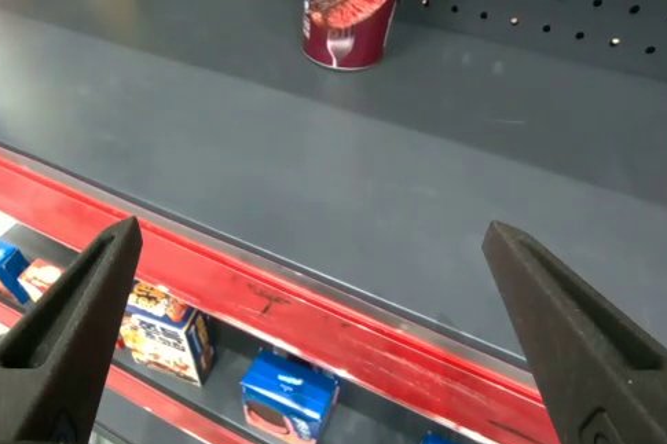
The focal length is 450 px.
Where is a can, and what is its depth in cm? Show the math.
Location: (345, 26)
Opposite edges: (304, 35), (387, 35)
Span in pixels = 387 − 304 = 83 px
Actual span ≈ 6.9 cm
Depth = focal length × actual span / span in pixels = 450 × 6.9 / 83 = 37.4 cm
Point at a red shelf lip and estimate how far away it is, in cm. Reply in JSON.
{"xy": [461, 386], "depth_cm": 23.1}
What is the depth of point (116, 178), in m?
0.288
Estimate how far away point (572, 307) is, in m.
0.090
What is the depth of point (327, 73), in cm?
37.1
